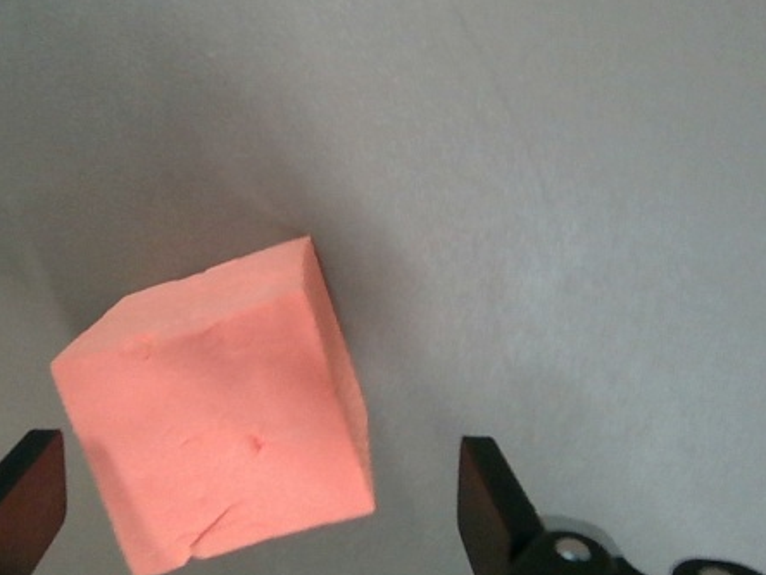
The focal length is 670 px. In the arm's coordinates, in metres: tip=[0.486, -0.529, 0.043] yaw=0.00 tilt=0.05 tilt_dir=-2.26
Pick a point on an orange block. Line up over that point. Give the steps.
Orange block: pixel (216, 423)
Going straight down, the gripper lands at: (263, 474)
Offset right in the image ≈ -0.010 m
Offset up in the image ≈ 0.018 m
Image right, in the arm's axes = (cos(yaw), sin(yaw)) = (cos(0.00), sin(0.00)) = (1.000, 0.000)
Image up, in the arm's axes = (-sin(yaw), cos(yaw)) = (0.000, 1.000)
Move = offset right × image right + offset up × image up = -0.010 × (1.000, 0.000) + 0.018 × (0.000, 1.000) = (-0.010, 0.018) m
Goal = tip + move = (0.486, -0.529) + (-0.010, 0.018) = (0.476, -0.511) m
Distance to move = √((-0.010)² + 0.018²) = 0.021 m
Already lined up (within 0.02 m)? 0.021 ≥ 0.02, so no
